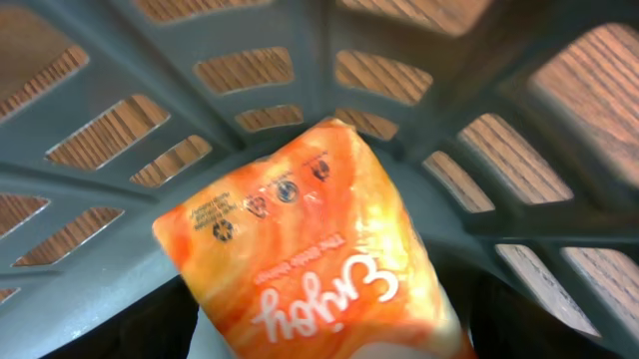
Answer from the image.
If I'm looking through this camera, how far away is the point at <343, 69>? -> about 14.3 centimeters
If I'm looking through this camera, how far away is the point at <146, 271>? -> about 12.7 centimeters
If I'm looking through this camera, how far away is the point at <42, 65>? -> about 15.3 centimeters
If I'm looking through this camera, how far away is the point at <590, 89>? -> about 13.8 centimeters
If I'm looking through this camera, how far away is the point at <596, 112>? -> about 13.7 centimeters
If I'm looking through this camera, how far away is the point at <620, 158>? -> about 13.3 centimeters
